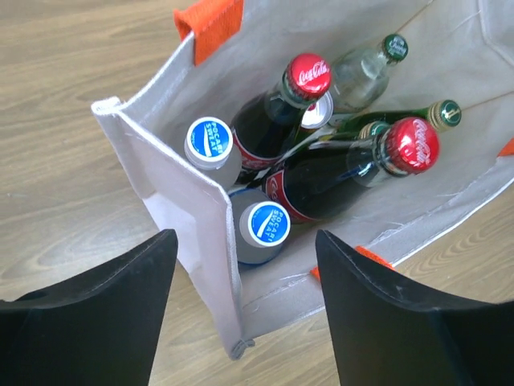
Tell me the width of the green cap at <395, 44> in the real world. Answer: 2.6 centimetres
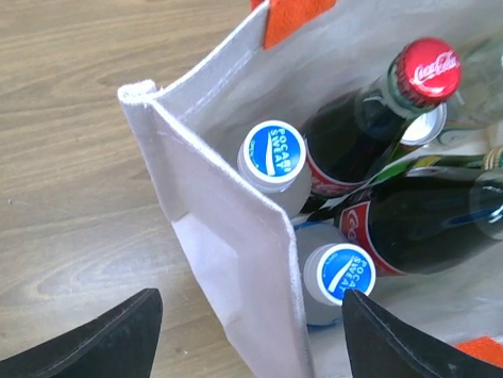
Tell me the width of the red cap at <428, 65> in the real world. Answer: 2.6 centimetres
